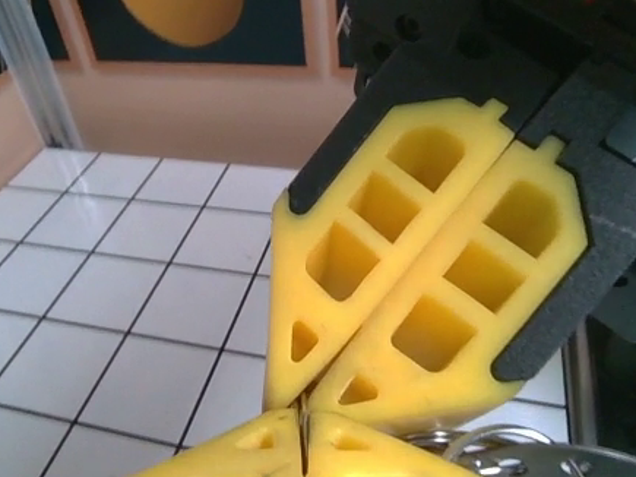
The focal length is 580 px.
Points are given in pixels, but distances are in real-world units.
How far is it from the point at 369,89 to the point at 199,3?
2.242 feet

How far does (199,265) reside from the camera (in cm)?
62.7

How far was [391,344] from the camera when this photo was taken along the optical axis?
96mm

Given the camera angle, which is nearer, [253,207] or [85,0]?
[253,207]

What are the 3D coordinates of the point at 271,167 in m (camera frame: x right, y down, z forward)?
(-0.062, -0.094, 0.762)

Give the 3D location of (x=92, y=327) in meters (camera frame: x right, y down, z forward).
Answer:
(-0.226, 0.089, 0.570)

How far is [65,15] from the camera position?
766mm

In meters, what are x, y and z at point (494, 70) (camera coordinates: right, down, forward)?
(0.031, -0.030, 0.104)

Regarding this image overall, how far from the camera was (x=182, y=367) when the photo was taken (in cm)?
52.6

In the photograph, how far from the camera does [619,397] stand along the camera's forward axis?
0.458 metres

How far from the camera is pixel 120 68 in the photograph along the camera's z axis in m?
0.799

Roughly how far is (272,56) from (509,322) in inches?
27.19

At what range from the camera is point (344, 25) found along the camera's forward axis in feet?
2.250

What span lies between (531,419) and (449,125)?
428 mm

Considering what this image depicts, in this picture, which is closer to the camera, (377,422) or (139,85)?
(377,422)

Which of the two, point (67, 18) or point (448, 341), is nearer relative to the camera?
point (448, 341)

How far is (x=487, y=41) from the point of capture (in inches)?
4.21

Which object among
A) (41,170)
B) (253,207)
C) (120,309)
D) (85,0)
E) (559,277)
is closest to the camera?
(559,277)

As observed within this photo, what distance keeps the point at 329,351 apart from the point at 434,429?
25 millimetres

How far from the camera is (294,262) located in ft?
0.325

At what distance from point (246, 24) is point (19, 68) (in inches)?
13.83

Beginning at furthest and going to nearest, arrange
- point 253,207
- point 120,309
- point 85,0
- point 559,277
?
1. point 85,0
2. point 253,207
3. point 120,309
4. point 559,277
